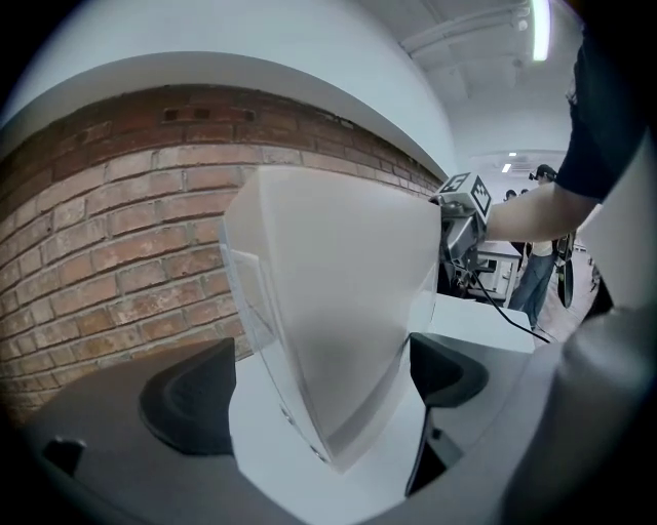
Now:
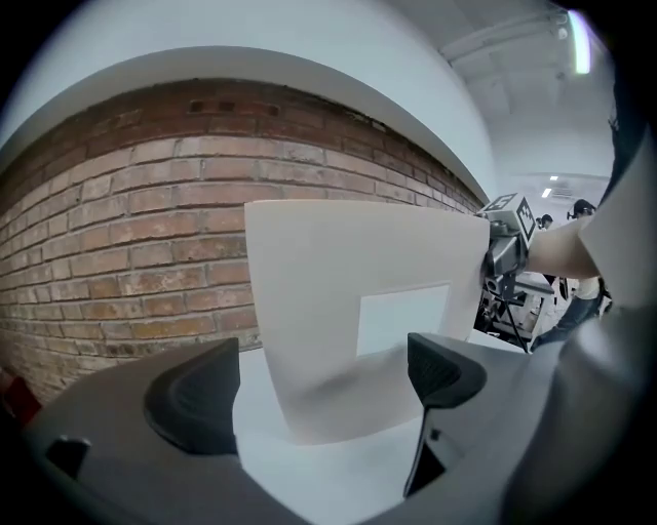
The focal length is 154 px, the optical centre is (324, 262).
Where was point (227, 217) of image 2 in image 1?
[216, 226]
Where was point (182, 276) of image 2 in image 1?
[178, 292]
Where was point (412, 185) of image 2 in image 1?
[380, 176]
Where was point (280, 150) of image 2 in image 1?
[260, 154]
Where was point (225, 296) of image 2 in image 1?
[225, 305]
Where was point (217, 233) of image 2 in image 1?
[208, 243]
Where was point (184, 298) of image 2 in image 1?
[183, 315]
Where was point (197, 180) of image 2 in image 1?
[181, 192]
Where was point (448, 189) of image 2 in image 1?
[412, 176]
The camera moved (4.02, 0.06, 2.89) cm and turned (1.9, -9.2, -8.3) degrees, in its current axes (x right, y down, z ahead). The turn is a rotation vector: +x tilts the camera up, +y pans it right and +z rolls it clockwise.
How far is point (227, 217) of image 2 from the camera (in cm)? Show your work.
Match in image 1: (216, 226)
Lens distortion: too large to triangulate
Depth: about 29.6 cm
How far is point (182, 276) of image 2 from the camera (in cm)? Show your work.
Match in image 1: (178, 292)
Lens distortion: too large to triangulate
Depth: about 26.6 cm
